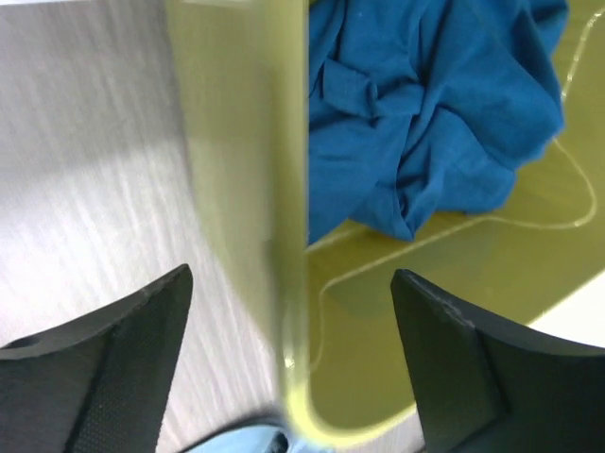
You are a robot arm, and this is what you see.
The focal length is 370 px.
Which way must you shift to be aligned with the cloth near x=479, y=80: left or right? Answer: right
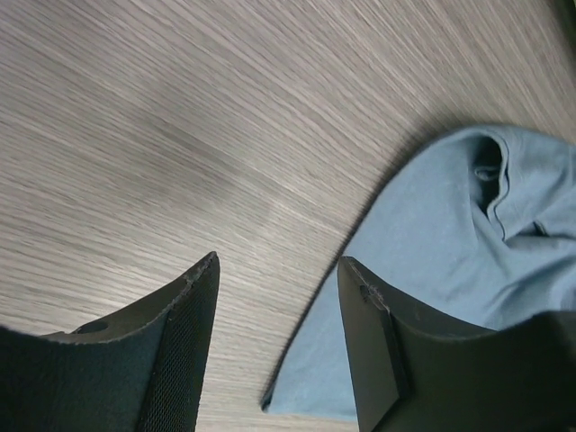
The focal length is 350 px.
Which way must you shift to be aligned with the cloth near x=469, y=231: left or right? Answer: right
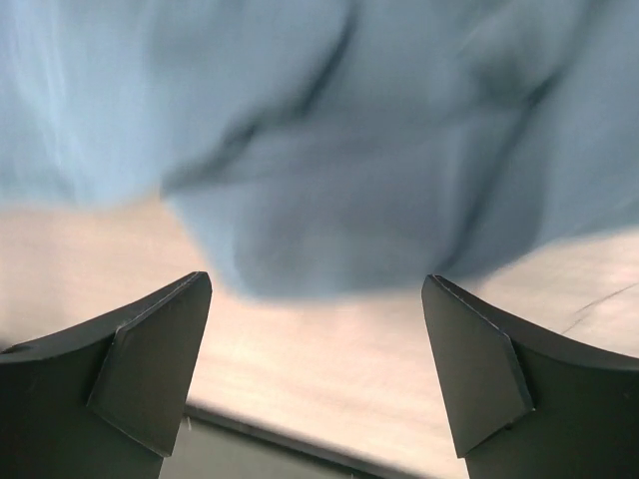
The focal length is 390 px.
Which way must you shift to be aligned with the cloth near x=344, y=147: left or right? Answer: right
